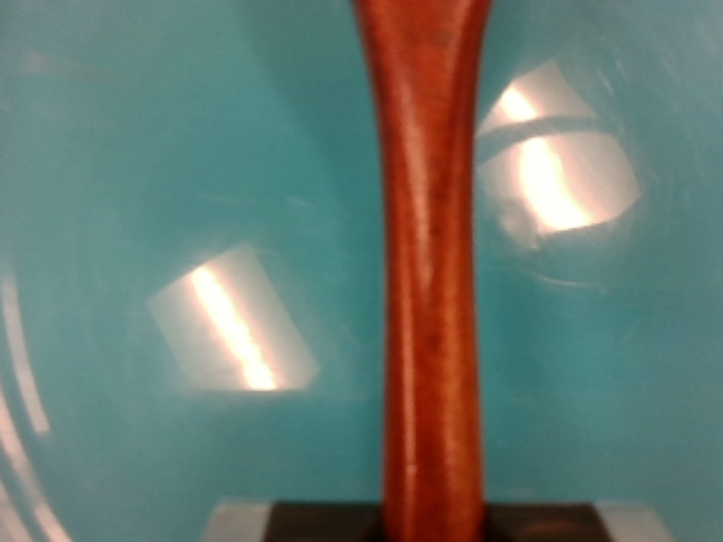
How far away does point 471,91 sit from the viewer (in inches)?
3.48

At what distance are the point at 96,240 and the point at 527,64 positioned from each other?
0.227 ft

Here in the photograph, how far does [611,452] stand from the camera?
0.097 m

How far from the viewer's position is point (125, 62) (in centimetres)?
10.6

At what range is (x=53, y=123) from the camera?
106 millimetres

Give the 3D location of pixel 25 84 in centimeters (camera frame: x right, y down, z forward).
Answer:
(-5.3, -2.8, 10.6)

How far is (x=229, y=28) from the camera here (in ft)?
0.343

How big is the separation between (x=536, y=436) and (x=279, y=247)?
4.6 centimetres

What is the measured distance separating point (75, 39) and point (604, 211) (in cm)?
8.3

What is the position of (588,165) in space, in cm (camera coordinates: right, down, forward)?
(3.1, -1.5, 10.0)

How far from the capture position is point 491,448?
98 millimetres

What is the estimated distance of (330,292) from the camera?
0.333ft

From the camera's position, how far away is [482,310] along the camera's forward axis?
0.100 meters

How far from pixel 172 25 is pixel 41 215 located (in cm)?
3.5

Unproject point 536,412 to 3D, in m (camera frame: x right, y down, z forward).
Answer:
(0.023, 0.020, 0.098)

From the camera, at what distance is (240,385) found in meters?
0.101

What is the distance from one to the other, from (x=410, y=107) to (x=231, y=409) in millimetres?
50

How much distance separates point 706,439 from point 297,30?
83mm
